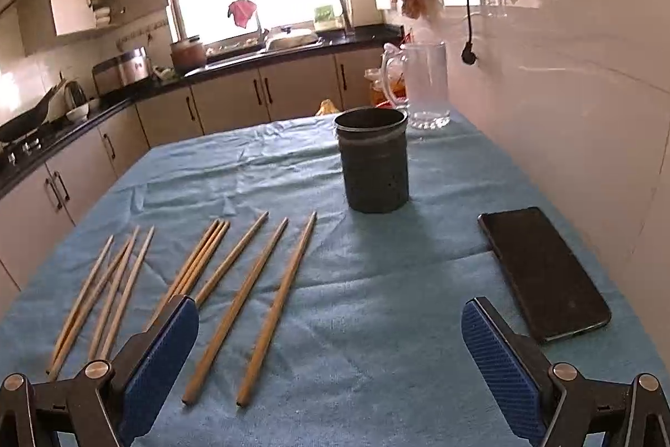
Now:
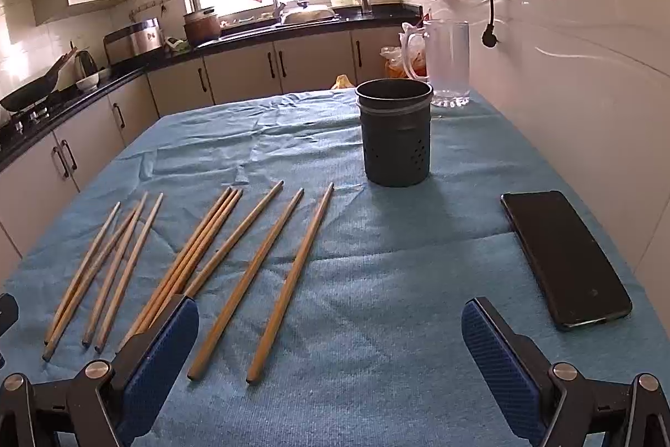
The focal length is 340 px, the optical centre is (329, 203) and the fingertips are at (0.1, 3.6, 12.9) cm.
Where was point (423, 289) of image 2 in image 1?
[402, 312]
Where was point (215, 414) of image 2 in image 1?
[209, 434]
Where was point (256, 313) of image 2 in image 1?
[244, 340]
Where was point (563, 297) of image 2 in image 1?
[540, 311]
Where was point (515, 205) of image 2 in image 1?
[493, 223]
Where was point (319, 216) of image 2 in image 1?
[303, 245]
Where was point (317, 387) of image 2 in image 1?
[303, 407]
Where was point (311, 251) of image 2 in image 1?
[295, 279]
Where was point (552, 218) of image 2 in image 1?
[530, 234]
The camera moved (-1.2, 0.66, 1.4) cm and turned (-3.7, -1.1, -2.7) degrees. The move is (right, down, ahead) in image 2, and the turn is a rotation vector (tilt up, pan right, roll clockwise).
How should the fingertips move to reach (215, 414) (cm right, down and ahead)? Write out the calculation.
Match in image 1: (209, 434)
Lens distortion: too large to triangulate
Estimated depth: about 17.1 cm
Right of the camera: about -7.0 cm
Down from the camera: about 13.0 cm
Offset = (right, down, depth) - fingertips = (-7.0, 13.0, 17.1) - (0.1, 3.6, 12.9) = (-7.1, 9.4, 4.2) cm
Between the fingers? no
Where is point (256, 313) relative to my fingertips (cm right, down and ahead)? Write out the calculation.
Match in image 1: (244, 340)
Lens distortion: small
Without the rotation = (244, 340) rotated by (3.7, 1.1, 2.7) degrees = (247, 311)
Disparity in x = 247 - 256 = -9 px, too small to triangulate
Estimated depth: about 24.0 cm
Right of the camera: about -5.5 cm
Down from the camera: about 8.2 cm
Offset = (right, down, depth) - fingertips = (-5.5, 8.2, 24.0) - (0.1, 3.6, 12.9) = (-5.6, 4.6, 11.1) cm
Between the fingers? no
